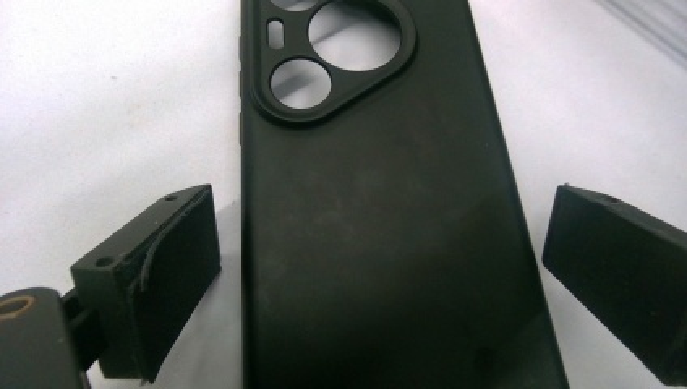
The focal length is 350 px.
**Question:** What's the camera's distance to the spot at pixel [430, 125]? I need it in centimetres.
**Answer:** 10.1 cm

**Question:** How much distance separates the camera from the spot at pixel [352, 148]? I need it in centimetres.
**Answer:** 9.7 cm

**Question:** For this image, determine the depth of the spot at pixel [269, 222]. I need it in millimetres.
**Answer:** 90 mm

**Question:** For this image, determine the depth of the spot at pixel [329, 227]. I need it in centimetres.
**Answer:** 9.0 cm

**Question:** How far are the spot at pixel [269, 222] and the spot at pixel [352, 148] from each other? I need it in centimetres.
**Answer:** 3.0 cm

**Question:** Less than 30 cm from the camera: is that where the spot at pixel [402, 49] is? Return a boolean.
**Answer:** True

